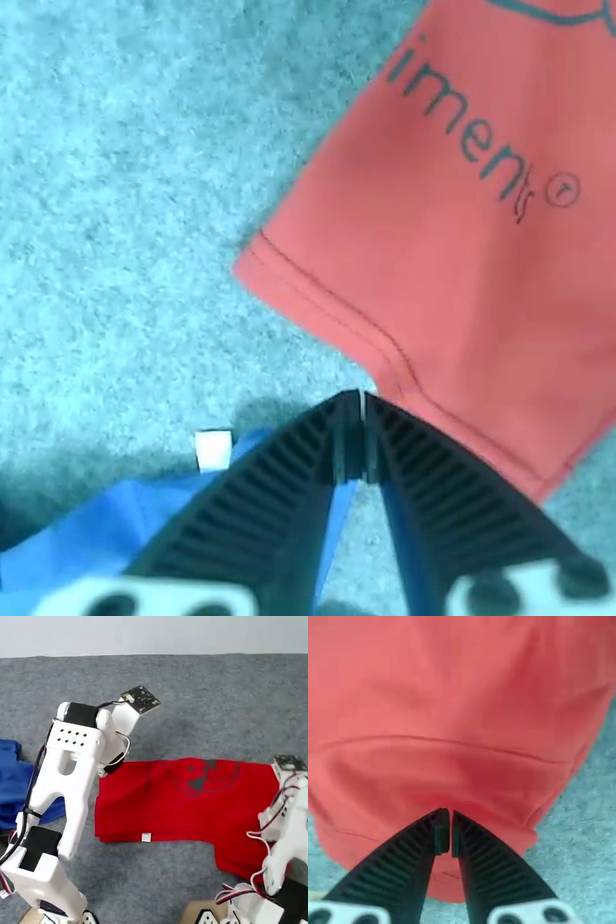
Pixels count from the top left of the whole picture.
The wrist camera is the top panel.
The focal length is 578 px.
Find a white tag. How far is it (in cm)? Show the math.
Position in the image: (213, 447)
Edges: (195, 452), (232, 448)
Size in pixels = sqrt((232 - 195)^2 + (452 - 448)^2) = 37 px
Physical size ≈ 1.4 cm
Distance = focal length * physical size / size in pixels = 578 * 1.4 / 37 = 21.9 cm
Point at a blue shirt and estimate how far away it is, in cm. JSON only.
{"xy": [76, 565], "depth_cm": 20.5}
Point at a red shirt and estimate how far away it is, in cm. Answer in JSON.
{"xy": [563, 257], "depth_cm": 18.6}
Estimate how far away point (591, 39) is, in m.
0.166
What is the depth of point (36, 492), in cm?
22.8
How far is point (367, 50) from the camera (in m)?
0.172
